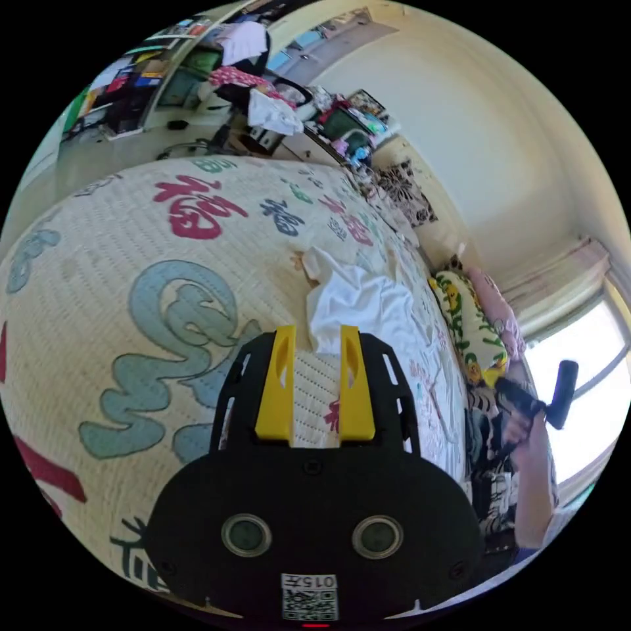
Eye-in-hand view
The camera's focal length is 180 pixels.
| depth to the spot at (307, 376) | 20.4 centimetres. |
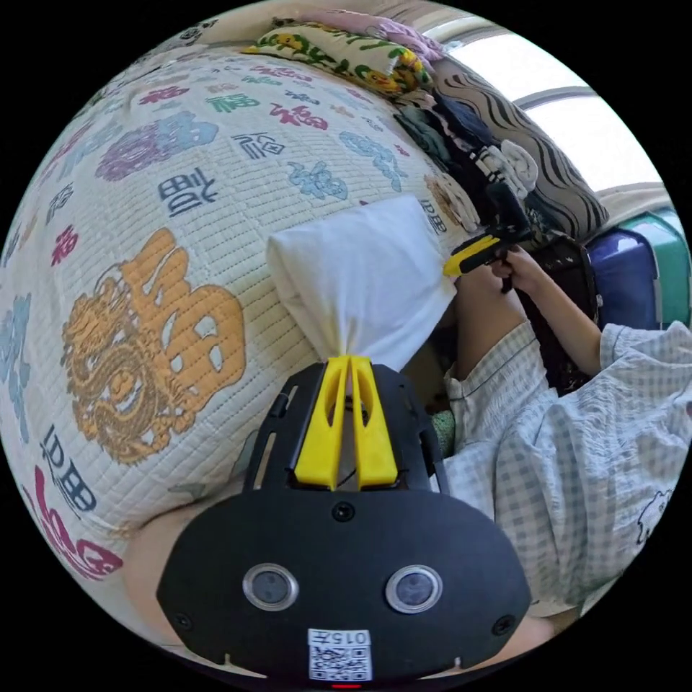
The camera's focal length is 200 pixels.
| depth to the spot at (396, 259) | 21.4 centimetres. |
